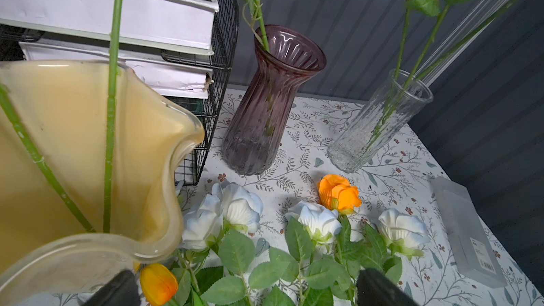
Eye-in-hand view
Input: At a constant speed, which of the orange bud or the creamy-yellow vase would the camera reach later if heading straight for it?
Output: the orange bud
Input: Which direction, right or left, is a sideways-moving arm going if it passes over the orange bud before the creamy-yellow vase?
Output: left
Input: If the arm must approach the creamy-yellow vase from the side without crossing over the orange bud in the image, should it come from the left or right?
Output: left
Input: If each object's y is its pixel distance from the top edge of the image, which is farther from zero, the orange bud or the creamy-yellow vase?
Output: the orange bud
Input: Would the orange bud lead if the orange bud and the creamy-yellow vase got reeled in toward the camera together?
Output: no
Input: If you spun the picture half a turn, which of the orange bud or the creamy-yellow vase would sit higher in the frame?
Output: the orange bud
